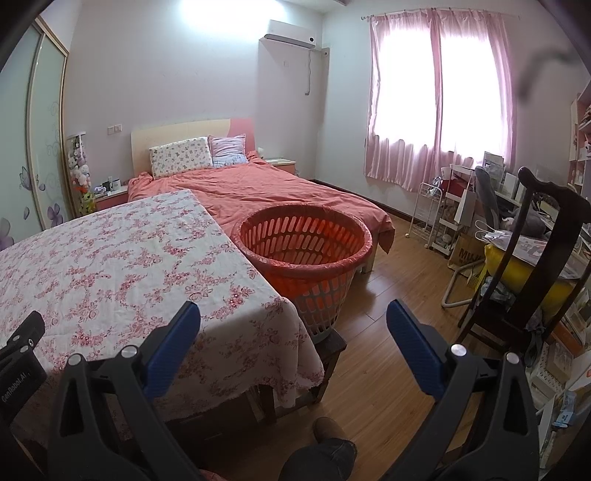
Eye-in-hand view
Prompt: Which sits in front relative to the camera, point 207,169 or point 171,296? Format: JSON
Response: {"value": "point 171,296"}

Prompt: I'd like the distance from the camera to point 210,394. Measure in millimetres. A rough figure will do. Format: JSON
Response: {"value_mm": 248}

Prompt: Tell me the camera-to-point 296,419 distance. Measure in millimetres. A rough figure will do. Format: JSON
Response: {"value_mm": 671}

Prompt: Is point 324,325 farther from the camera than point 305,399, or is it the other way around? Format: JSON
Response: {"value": "point 305,399"}

